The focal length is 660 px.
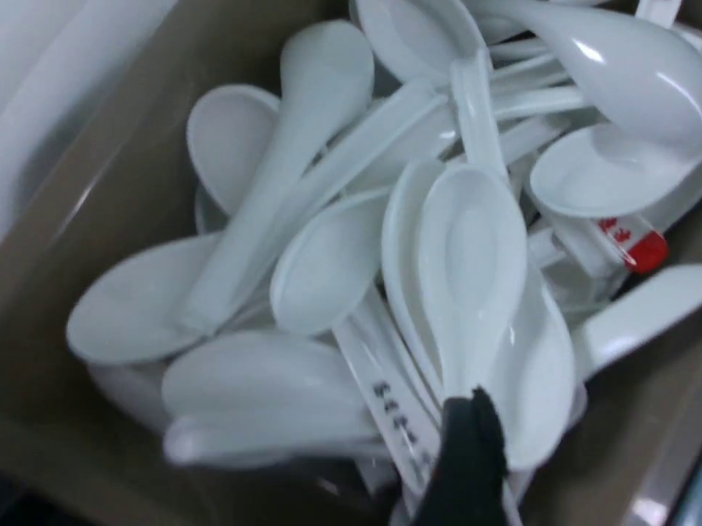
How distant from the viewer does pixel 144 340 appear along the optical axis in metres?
0.220

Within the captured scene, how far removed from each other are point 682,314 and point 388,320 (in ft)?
0.331

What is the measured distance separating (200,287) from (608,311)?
0.140 m

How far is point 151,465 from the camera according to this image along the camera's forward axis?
0.703ft

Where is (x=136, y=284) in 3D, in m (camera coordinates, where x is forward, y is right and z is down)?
(0.227, -0.072, 0.007)

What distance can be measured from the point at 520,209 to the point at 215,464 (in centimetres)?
14.1

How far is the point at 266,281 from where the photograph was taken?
23.2 centimetres

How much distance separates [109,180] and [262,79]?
74mm

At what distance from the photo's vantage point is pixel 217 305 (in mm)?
224

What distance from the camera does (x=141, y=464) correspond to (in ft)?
0.699

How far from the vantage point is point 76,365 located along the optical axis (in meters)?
0.235

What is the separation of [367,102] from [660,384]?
147mm

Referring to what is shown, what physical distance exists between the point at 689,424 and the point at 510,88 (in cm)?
13.5

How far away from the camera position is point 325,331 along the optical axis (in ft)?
0.778

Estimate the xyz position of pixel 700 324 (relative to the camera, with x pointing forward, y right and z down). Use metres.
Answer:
(0.230, 0.124, 0.022)

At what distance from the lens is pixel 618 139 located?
244 mm

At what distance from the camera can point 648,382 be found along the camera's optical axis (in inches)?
9.35

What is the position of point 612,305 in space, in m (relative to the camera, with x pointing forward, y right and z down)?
(0.233, 0.093, 0.015)
